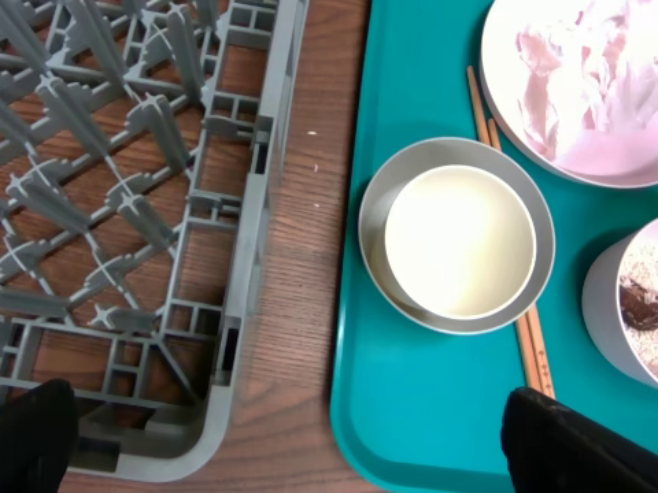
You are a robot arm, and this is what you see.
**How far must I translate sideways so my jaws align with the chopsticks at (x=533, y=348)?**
16.2 cm right

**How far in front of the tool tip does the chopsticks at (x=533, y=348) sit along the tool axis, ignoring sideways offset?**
about 16.6 cm

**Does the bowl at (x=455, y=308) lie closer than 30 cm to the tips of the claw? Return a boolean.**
true

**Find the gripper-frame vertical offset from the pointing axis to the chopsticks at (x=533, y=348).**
11.9 cm down

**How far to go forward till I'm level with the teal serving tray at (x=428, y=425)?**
about 13.7 cm

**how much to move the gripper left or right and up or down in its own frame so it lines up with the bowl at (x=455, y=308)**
8.0 cm right, 4.9 cm down

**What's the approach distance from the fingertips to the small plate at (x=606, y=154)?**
about 25.3 cm

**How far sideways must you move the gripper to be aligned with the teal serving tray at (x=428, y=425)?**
8.9 cm right

